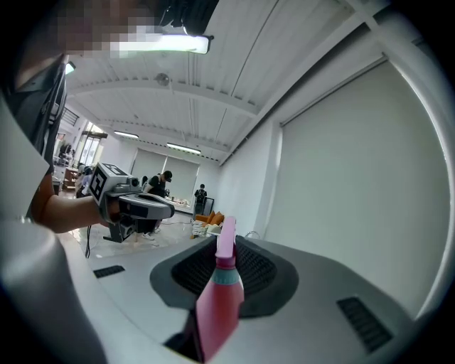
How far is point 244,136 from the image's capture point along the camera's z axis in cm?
219.3

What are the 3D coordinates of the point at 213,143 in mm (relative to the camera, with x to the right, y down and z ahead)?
(-420, -1136, 3062)

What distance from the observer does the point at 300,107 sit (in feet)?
3.293

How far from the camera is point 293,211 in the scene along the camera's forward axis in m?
0.930

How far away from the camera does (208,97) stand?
132.0 cm

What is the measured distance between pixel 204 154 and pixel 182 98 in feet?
8.782

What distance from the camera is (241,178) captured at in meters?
2.064

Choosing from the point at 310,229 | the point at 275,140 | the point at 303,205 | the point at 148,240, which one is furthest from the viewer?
the point at 148,240

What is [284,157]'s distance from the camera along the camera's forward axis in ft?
4.062

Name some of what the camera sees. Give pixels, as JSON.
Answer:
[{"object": "spray bottle", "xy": [217, 306]}]

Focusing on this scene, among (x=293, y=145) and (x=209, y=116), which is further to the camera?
(x=209, y=116)

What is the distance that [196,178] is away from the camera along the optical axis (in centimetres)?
435.1

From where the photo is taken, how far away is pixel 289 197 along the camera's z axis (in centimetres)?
102.7

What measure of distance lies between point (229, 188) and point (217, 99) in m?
1.940

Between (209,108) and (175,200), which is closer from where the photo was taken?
(209,108)

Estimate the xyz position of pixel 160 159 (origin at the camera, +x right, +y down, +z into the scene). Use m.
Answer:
(-2.818, -0.929, 4.068)

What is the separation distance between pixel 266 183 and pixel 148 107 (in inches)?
114.08

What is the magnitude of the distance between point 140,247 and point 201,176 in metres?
3.336
